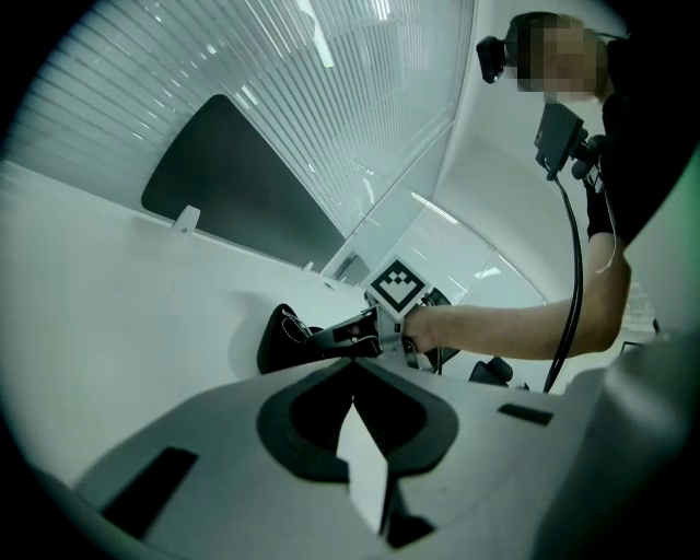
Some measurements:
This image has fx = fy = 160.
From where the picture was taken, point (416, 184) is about 1.159 m away.
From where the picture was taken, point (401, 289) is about 0.203 m away.
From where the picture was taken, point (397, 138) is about 0.605 m away.
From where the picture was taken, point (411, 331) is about 0.212 m away.
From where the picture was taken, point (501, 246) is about 1.652 m away.
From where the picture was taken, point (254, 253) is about 0.435 m away.
